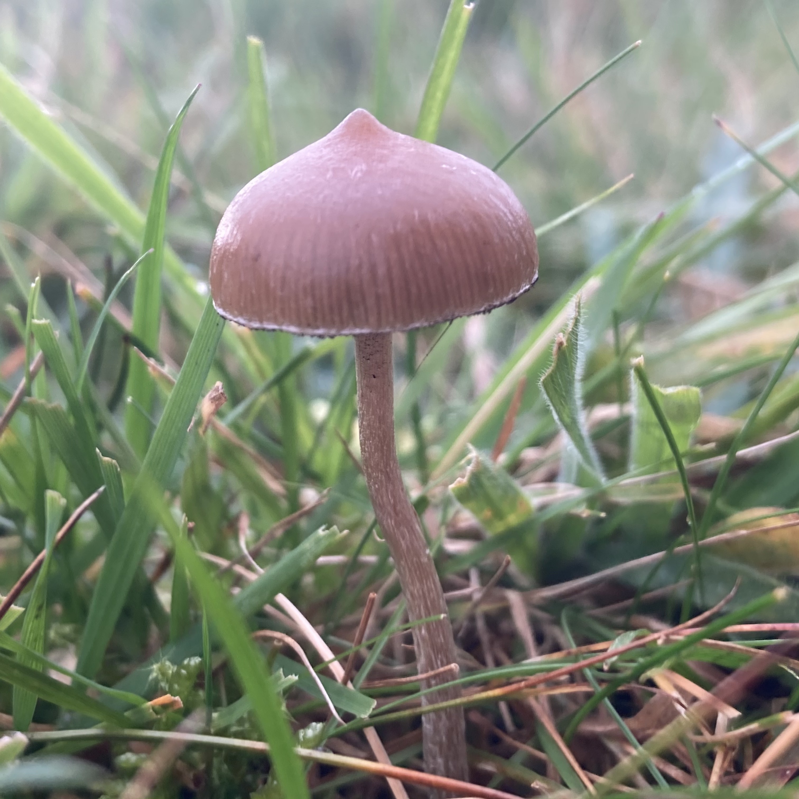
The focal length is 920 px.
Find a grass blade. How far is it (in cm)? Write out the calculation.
Location: (279, 339)
Opposite edges: (253, 36), (295, 509)
Apparent size = sqrt((295 - 253)**2 + (509 - 36)**2) = 475 px
True size ~ 4.6 cm
Distance = focal length * true size / apparent size = 920 * 4.6 / 475 = 8.9 cm
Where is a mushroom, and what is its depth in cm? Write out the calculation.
Location: (373, 286)
Opposite edges: (354, 113), (450, 775)
Apparent size = sqrt((450 - 354)**2 + (775 - 113)**2) = 669 px
True size ~ 4.5 cm
Distance = focal length * true size / apparent size = 920 * 4.5 / 669 = 6.2 cm
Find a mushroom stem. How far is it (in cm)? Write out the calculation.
Location: (409, 551)
Opposite edges: (361, 336), (457, 777)
Apparent size = sqrt((457 - 361)**2 + (777 - 336)**2) = 451 px
True size ~ 3.5 cm
Distance = focal length * true size / apparent size = 920 * 3.5 / 451 = 7.1 cm
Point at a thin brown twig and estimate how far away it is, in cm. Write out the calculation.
Location: (597, 658)
Opposite edges: (482, 698), (731, 598)
Apparent size = sqrt((731 - 482)**2 + (698 - 598)**2) = 268 px
True size ~ 2.0 cm
Distance = focal length * true size / apparent size = 920 * 2.0 / 268 = 6.9 cm
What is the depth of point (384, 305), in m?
0.060
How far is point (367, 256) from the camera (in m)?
0.060
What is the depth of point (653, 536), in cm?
8.5
